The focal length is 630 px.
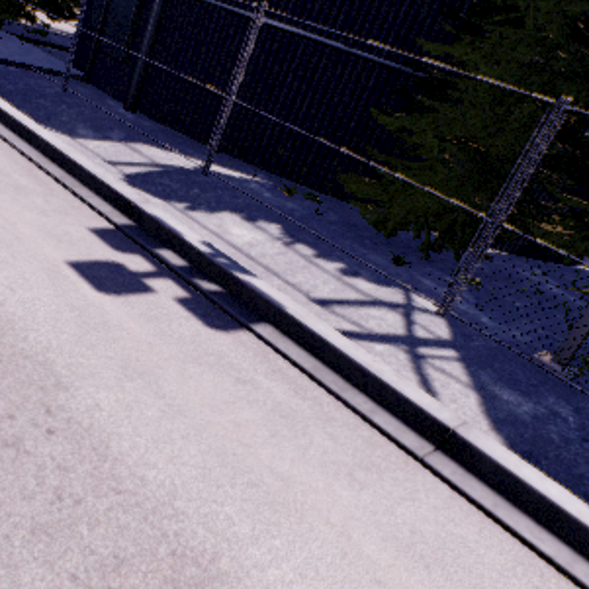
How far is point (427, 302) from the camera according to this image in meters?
10.1

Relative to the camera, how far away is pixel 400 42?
1367 centimetres

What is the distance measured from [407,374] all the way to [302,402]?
2.34 m

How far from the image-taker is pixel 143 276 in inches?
277

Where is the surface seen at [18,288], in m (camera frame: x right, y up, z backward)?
(-2.65, 0.06, -5.62)

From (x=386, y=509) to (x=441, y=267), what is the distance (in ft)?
26.4

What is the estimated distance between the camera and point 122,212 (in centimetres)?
852

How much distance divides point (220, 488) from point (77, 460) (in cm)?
103

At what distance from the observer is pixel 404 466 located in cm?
570

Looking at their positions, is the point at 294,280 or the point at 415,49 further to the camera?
the point at 415,49

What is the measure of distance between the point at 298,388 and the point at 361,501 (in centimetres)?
146

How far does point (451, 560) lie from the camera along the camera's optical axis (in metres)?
4.80

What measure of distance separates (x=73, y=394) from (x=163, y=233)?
12.8 feet

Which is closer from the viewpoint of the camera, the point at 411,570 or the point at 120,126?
the point at 411,570

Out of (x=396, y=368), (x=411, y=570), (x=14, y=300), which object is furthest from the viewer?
(x=396, y=368)

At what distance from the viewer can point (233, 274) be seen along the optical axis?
747cm

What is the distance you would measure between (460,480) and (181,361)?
8.59 ft

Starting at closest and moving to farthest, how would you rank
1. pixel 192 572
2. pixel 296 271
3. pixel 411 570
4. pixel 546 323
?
pixel 192 572
pixel 411 570
pixel 296 271
pixel 546 323

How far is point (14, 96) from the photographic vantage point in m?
13.3

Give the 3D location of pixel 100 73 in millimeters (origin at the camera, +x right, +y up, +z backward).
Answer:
(-5338, 6067, -16576)

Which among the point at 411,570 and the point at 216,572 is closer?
the point at 216,572

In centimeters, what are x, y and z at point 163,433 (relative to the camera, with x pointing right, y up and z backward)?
(-101, -106, -463)

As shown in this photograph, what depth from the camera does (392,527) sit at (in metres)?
4.85
